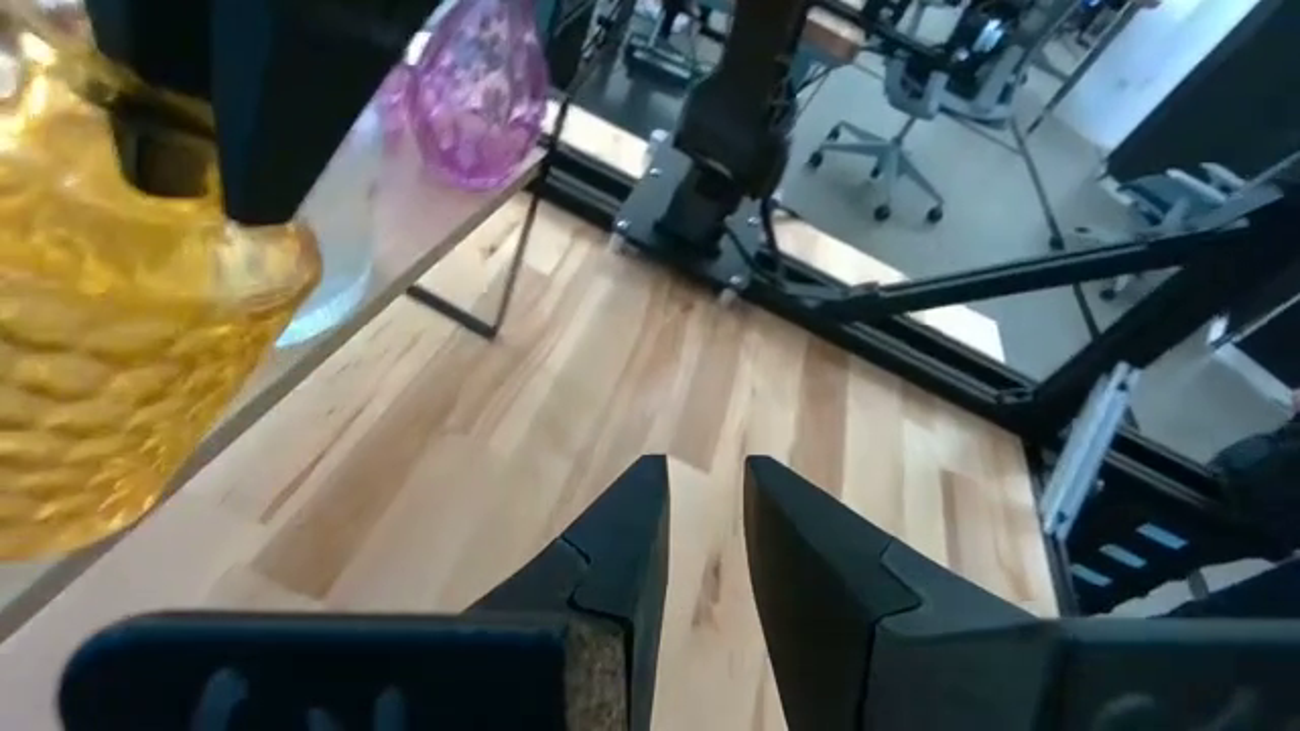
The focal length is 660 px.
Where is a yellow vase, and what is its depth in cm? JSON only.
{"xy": [155, 291], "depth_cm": 10.3}
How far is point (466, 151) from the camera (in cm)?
28.9
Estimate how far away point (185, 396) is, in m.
0.117
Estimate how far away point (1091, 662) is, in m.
0.036
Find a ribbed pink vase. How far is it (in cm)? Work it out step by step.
Location: (476, 88)
Opposite edges: (407, 95), (545, 95)
Apparent size = 545 - 407 = 138 px
Real size ≈ 5.8 cm
Depth = focal length × real size / apparent size = 660 × 5.8 / 138 = 27.7 cm
